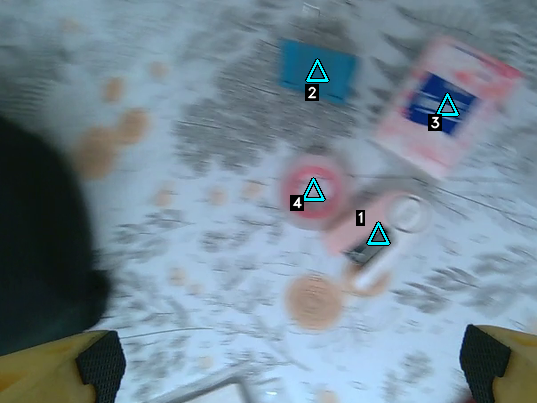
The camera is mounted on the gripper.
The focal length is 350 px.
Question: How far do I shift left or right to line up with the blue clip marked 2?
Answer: 0.021 m to the right

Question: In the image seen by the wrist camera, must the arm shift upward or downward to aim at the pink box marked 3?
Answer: up

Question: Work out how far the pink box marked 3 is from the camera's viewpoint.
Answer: 0.195 m

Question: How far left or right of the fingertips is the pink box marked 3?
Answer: 0.091 m to the right

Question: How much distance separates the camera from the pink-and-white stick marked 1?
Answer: 0.207 m

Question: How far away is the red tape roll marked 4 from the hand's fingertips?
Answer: 0.157 m

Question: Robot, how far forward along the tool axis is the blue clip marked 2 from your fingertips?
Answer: 0.178 m

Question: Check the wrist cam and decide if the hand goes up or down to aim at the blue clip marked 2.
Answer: up

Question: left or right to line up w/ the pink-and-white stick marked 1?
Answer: right

